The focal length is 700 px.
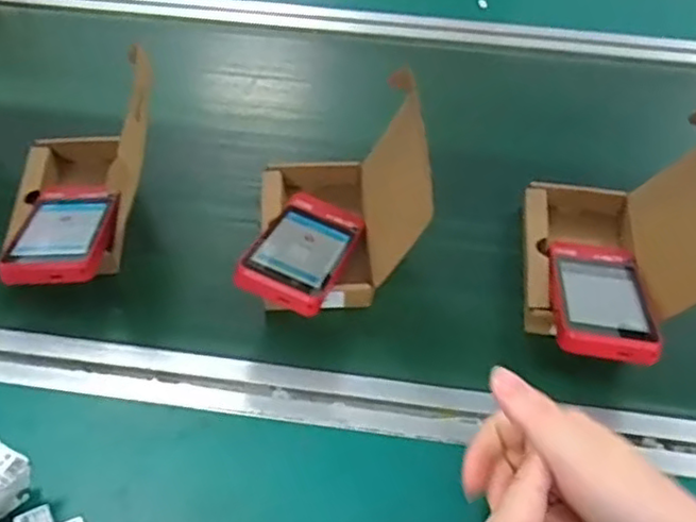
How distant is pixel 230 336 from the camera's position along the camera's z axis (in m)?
0.52

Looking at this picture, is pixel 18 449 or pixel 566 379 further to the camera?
pixel 566 379

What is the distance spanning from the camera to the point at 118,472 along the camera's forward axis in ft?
1.45

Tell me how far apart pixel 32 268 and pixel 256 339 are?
16.4cm

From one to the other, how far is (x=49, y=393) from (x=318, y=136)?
1.185 ft

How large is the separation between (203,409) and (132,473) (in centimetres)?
5.9

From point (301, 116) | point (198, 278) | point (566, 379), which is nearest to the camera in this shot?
point (566, 379)

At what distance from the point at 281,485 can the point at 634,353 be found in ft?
0.77

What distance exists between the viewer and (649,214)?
54.6cm

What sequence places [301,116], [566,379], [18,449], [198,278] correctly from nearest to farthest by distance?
[18,449] → [566,379] → [198,278] → [301,116]

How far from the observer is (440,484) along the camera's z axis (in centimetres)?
42.5

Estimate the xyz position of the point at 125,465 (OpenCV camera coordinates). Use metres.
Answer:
(-0.141, 0.129, 0.445)

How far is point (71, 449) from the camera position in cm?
45.1

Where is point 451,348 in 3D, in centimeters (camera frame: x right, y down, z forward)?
(7.4, 6.2, 50.4)

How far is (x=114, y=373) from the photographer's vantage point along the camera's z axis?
492mm

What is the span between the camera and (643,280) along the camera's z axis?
0.51m

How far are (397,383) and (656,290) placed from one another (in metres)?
0.19

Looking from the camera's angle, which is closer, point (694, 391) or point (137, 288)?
point (694, 391)

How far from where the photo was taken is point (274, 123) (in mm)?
710

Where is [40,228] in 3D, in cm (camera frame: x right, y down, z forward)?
(-23.8, -2.6, 54.5)

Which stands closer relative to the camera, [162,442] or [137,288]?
[162,442]

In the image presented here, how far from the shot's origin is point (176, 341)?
20.19 inches

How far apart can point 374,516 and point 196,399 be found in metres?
0.14
